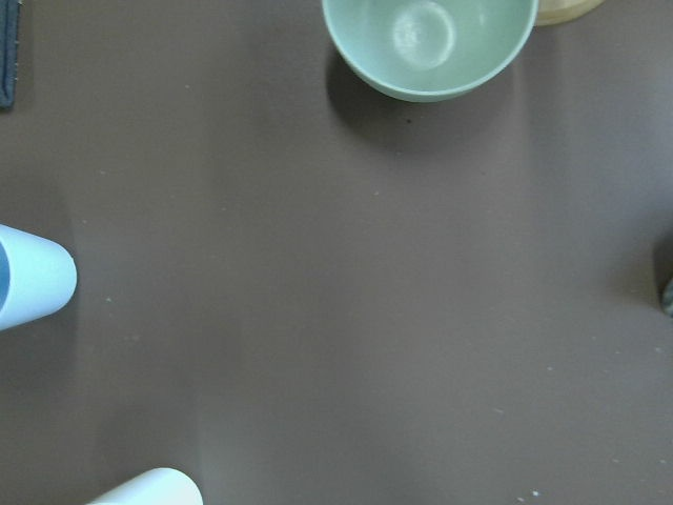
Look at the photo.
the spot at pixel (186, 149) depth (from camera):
36.5 centimeters
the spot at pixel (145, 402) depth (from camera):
35.5 centimeters
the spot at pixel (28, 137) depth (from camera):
37.4 centimeters
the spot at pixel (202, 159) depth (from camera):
36.4 centimeters
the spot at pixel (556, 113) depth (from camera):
35.0 centimeters
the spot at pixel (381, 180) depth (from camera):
35.4 centimeters
